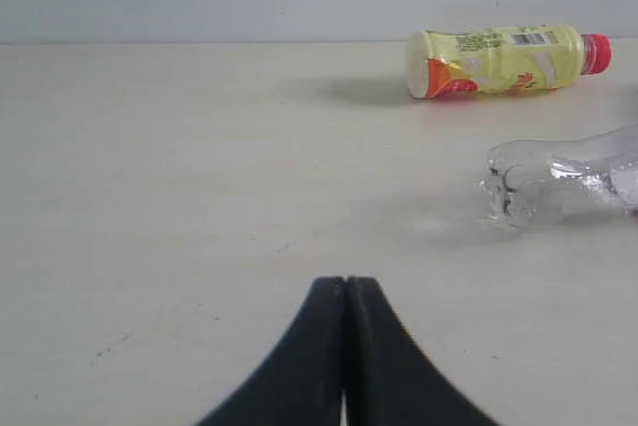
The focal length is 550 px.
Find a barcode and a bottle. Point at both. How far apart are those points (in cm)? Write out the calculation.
Barcode: pixel (528, 38), depth ≈ 52.4 cm
Bottle: pixel (495, 60), depth ≈ 51.9 cm
Gap in the image plane ≈ 3.8 cm
Depth gap = 52.4 - 51.9 = 0.5 cm
Straight-line distance = sqrt(gap in the image plane^2 + depth gap^2) = sqrt(3.8^2 + 0.5^2) = 3.8 cm
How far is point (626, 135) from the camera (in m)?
0.40
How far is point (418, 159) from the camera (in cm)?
46.5
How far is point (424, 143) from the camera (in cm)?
48.4
